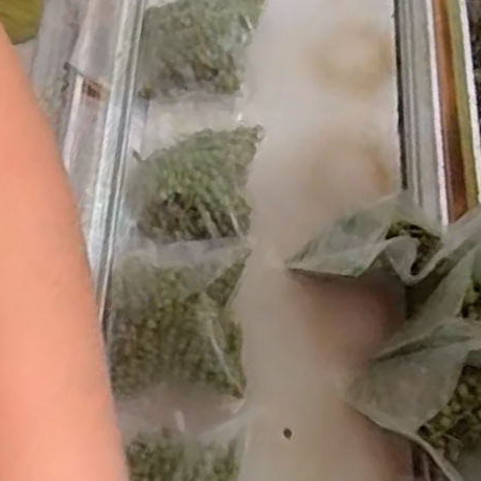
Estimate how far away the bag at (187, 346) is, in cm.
41.4
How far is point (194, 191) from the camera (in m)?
0.439
